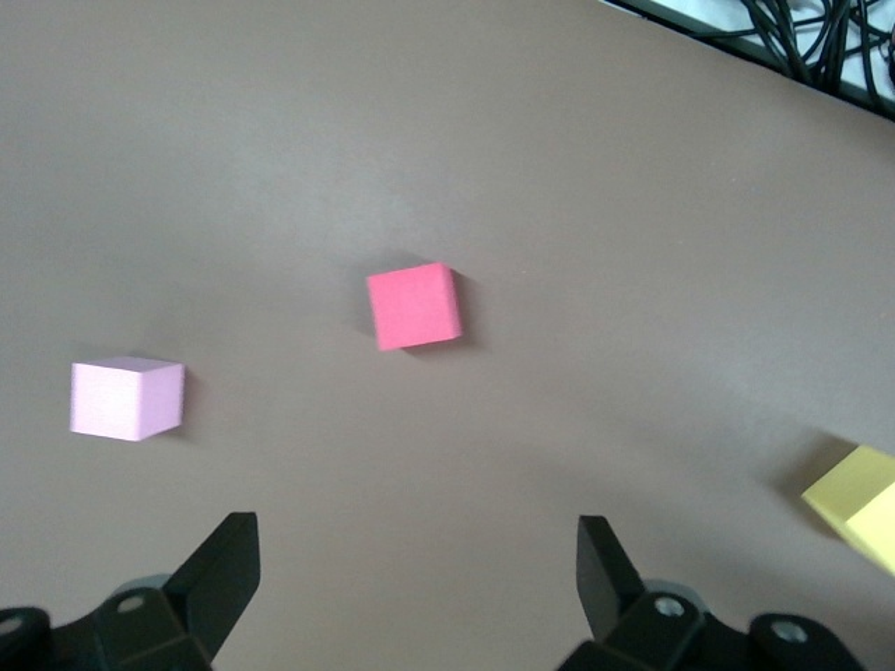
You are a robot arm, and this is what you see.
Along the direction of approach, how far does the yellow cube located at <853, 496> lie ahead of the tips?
9.2 inches.

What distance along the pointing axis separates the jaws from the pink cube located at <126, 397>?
11.3 inches.

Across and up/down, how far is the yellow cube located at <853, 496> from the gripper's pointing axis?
Right: 12.3 inches and down: 3.0 inches.

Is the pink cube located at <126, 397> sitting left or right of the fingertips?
Left.

